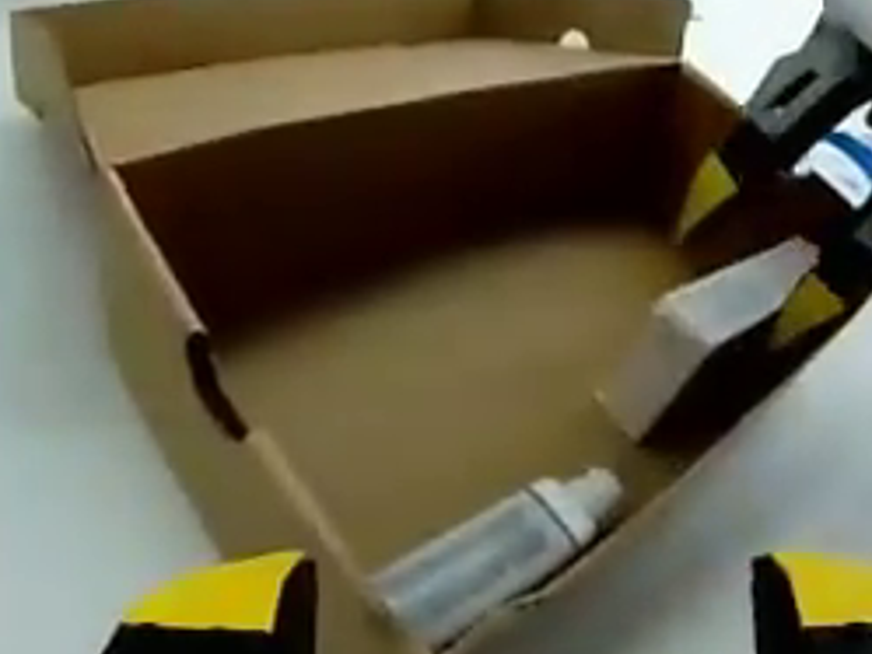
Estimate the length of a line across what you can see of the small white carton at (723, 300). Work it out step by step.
True size ≈ 10.2 cm
Edge pixels: (608, 409), (786, 241)
Size in pixels = √((786 - 608)² + (409 - 241)²) = 245 px
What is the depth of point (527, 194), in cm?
35.0
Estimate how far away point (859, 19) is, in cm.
20.6
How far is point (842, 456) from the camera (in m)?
0.339
